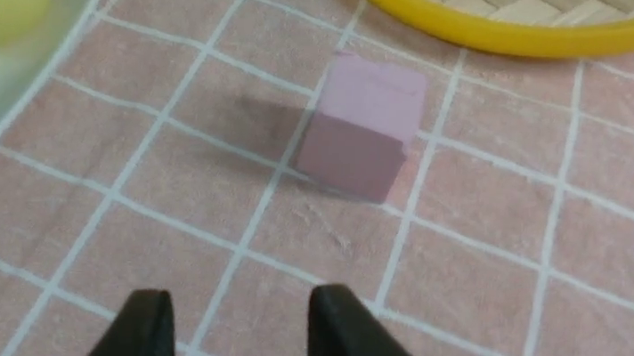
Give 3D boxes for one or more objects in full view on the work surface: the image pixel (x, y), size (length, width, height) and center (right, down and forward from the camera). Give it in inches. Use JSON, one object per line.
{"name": "pink block", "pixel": [367, 117], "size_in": [1.4, 1.3, 1.3], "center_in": [0.6, -0.7, 11.4]}

